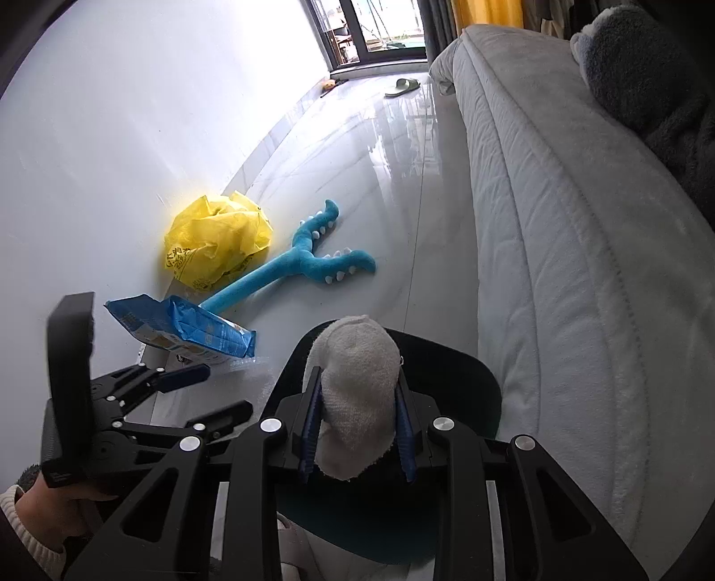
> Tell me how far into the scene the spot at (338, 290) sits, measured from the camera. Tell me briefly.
0.658 metres, roughly.
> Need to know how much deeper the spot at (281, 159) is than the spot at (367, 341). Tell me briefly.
Approximately 0.956 metres.
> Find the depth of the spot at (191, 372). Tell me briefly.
It's about 0.212 metres away.
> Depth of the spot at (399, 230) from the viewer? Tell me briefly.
Roughly 0.698 metres.
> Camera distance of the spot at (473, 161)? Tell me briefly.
It's roughly 0.389 metres from the lens.
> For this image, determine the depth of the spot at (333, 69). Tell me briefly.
Depth: 1.491 metres.
